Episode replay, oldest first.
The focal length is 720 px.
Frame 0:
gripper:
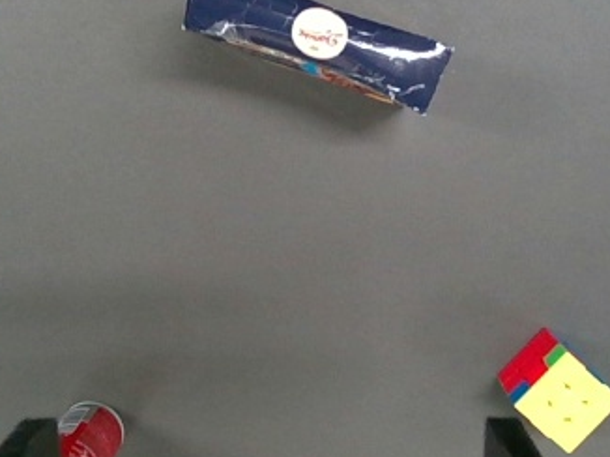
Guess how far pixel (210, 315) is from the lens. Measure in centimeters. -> 57.6
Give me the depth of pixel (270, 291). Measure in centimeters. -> 57.1
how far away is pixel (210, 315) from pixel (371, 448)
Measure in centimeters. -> 17.0
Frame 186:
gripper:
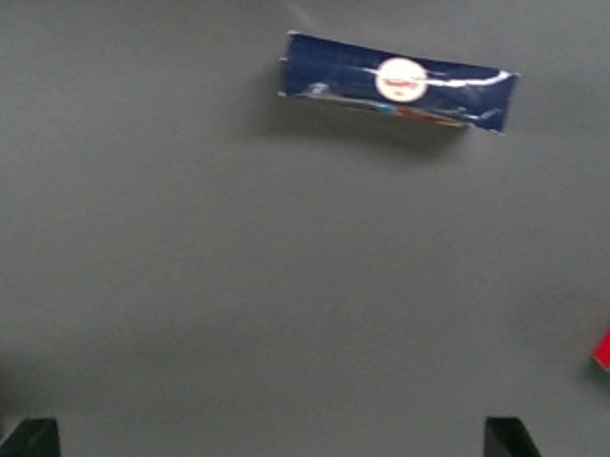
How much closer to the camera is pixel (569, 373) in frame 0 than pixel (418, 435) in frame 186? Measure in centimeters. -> 12.4
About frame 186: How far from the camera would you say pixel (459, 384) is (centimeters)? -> 64.0
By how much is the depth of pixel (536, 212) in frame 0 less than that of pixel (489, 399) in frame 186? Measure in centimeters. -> 8.5
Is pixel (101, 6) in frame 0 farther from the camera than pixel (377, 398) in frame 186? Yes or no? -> no
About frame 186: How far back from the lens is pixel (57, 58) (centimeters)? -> 60.0
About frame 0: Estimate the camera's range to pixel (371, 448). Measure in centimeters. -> 59.6
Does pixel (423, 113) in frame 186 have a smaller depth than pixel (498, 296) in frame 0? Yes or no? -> yes
